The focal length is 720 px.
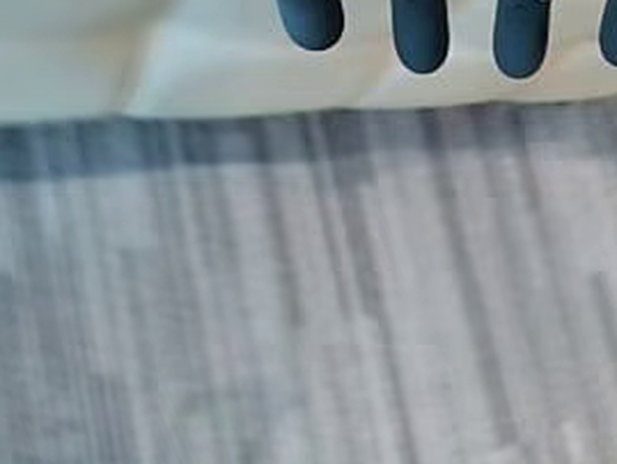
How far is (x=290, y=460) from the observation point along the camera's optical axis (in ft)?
2.16

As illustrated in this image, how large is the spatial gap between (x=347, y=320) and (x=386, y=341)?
0.150ft

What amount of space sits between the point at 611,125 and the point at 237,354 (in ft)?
1.87

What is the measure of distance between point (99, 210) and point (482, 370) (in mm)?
401

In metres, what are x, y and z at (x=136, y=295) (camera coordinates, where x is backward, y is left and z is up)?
(-0.645, 0.138, -0.052)

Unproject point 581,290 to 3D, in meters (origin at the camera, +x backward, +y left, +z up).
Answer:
(-0.815, -0.324, -0.072)

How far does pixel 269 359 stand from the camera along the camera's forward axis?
0.67 m

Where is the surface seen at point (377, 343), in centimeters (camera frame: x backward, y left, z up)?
(-71.0, -6.8, -11.0)

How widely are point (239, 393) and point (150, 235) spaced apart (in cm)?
15.7

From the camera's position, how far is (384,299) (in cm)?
72.3

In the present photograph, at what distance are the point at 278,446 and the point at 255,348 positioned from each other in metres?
0.09

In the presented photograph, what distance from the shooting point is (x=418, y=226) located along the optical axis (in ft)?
2.47

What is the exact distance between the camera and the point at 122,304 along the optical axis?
641 millimetres

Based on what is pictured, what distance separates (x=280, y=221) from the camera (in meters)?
0.70

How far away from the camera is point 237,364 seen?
661 mm

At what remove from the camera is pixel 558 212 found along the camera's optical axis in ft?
2.71

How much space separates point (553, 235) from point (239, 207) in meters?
0.37

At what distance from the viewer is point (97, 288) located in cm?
63.7
